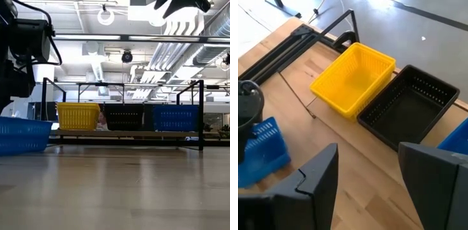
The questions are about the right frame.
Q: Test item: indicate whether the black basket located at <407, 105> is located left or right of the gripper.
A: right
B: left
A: A
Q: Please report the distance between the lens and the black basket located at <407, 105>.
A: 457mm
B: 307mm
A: A
